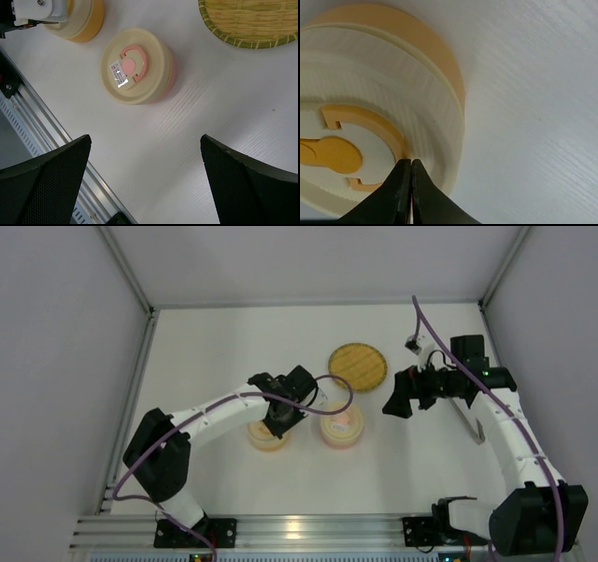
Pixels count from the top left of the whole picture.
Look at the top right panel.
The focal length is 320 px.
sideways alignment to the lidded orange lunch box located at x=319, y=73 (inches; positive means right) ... -1.5
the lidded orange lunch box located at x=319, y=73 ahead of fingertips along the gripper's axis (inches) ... 0.8
